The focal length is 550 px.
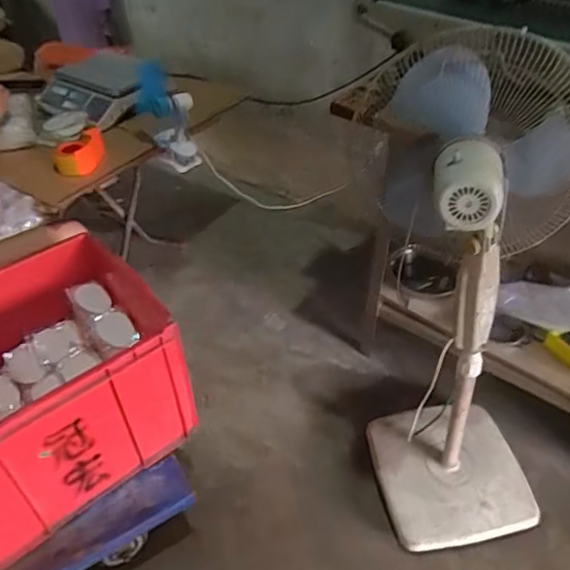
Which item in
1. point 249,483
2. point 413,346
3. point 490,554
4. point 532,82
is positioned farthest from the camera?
point 413,346

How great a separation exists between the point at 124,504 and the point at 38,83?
1506 mm

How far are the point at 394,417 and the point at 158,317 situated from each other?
677 millimetres

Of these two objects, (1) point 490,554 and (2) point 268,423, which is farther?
(2) point 268,423

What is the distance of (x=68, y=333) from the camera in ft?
4.434

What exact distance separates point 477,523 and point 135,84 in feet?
4.625

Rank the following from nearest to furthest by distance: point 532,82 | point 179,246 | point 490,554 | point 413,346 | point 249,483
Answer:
point 532,82 → point 490,554 → point 249,483 → point 413,346 → point 179,246

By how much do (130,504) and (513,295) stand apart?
3.331 ft

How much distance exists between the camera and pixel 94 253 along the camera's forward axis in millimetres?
1276

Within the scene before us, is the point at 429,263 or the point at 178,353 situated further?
the point at 429,263

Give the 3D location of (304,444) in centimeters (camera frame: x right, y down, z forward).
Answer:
(5.4, 43.2, 151.7)

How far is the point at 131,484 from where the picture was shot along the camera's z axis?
4.076 ft

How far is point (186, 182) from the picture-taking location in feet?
7.297

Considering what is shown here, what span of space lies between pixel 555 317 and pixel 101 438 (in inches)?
43.90

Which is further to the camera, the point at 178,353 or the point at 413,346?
the point at 413,346

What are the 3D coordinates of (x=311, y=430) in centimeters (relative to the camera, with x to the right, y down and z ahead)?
(7.4, 40.3, 154.7)

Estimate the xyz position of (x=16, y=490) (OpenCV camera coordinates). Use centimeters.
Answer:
(-50.0, 38.2, 106.5)

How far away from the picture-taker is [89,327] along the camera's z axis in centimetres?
133.2

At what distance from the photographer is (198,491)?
1.432 m

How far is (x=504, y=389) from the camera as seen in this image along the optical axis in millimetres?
1426

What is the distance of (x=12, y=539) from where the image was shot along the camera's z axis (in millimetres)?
1116

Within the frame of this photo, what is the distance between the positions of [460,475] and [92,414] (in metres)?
0.882

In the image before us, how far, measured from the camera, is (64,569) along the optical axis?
113.3 cm
